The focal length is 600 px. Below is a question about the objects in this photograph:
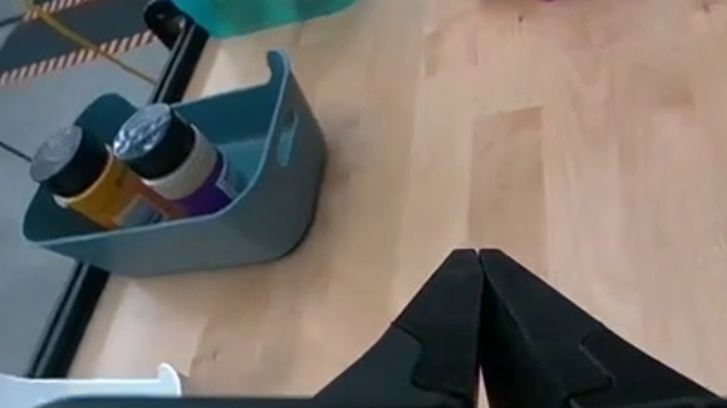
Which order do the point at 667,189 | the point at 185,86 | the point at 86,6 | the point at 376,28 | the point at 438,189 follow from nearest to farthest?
1. the point at 667,189
2. the point at 438,189
3. the point at 376,28
4. the point at 185,86
5. the point at 86,6

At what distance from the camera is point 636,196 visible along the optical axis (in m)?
0.327

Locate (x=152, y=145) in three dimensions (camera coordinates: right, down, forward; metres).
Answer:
(-0.124, -0.035, 0.363)

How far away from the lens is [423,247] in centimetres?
37.5

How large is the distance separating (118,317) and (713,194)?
16.32 inches

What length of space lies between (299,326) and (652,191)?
230mm

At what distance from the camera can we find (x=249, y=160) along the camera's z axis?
0.490m

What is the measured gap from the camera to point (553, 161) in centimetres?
36.5

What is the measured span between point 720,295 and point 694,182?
2.70 inches

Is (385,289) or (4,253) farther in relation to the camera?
(4,253)

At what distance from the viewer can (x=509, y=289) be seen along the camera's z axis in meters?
0.085

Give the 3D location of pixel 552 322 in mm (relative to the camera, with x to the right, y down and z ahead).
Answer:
(24, 15, 74)

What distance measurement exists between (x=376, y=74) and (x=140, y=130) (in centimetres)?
19.5

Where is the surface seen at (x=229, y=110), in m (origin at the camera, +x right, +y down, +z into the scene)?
(-0.105, -0.075, 0.482)

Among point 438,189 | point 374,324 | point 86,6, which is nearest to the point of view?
point 374,324

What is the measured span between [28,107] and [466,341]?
311.5 cm

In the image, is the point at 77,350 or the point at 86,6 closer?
the point at 77,350

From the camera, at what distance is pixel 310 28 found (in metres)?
0.567

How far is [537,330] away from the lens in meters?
0.072

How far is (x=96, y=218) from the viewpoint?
427 millimetres

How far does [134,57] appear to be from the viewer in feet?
8.497

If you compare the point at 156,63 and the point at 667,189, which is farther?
the point at 156,63

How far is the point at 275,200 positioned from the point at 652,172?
22.9 centimetres
